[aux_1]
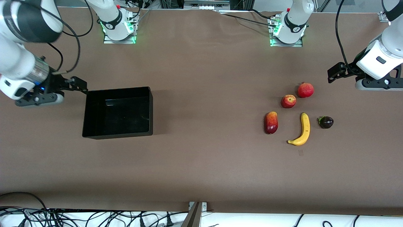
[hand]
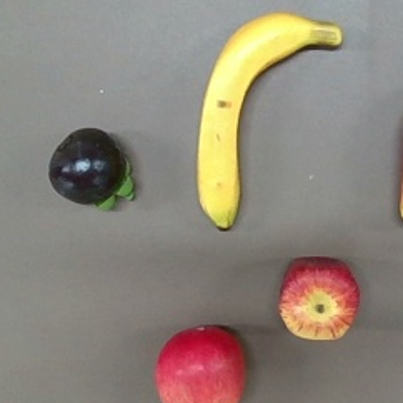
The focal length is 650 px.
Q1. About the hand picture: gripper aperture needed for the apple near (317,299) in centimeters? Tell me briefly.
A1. Looks like 6.4 centimetres.

